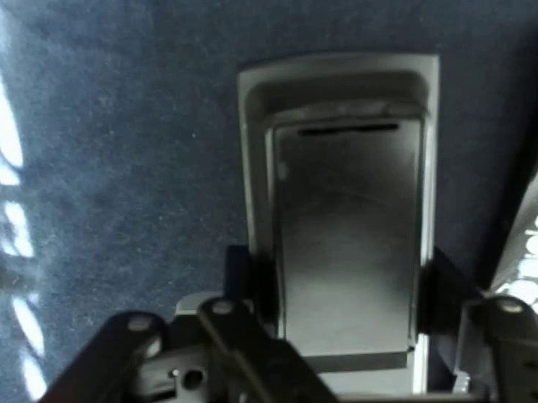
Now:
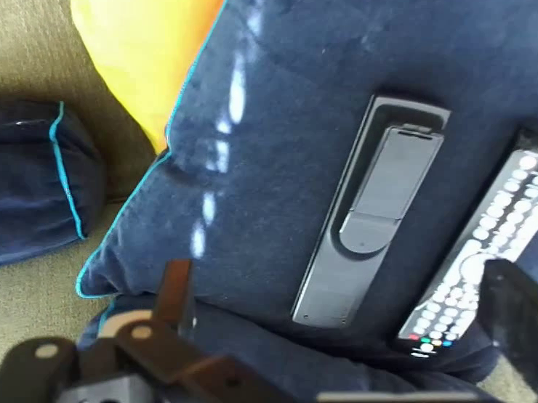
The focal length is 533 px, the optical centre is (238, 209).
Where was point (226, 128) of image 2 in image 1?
[14, 179]
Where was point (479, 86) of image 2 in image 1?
out of view
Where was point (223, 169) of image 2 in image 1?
[29, 251]
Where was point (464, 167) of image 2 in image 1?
[465, 149]
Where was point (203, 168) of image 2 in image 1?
[6, 255]
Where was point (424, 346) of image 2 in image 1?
out of view
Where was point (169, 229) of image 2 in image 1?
out of view
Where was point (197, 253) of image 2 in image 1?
[39, 398]
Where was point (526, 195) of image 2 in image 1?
out of view
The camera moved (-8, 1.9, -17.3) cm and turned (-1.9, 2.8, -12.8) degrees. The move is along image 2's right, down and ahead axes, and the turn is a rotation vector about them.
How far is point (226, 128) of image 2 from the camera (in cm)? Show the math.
Match in image 1: (14, 179)
Lens distortion: small
Corrected for the turn = (14, 179) rotated by (1.9, -2.8, 12.8) degrees = (-3, 107)
Shift in x = -3 - 226 = -229 px
Pixels from centre = -3 - 238 = -241 px
Depth = (focal length * move right - pixels from centre * move ahead) / shift = (533 * (-8) - (-241) * (-17.3)) / (-229) = (-4264 - 4169.3) / (-229) = -8433.3 / (-229) = 36.8 cm
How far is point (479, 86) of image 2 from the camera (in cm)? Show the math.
Match in image 1: out of view, so can't triangulate
Depth by eye ~ 33.9 cm
